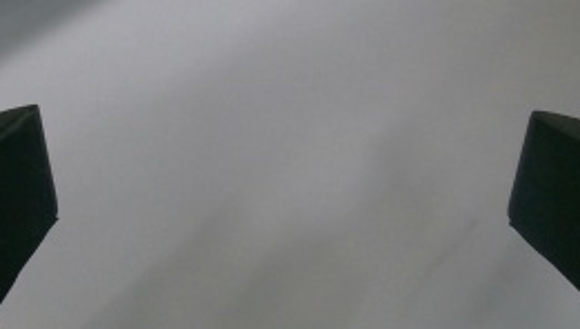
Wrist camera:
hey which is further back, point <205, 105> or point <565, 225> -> My answer is point <205, 105>.
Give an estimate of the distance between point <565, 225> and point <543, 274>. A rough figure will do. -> It's about 0.06 m.
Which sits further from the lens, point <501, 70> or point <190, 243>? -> Point <501, 70> lies farther out.
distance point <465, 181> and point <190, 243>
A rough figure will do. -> Straight line: 0.08 m.
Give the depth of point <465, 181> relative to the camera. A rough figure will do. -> The camera is 0.15 m from point <465, 181>.
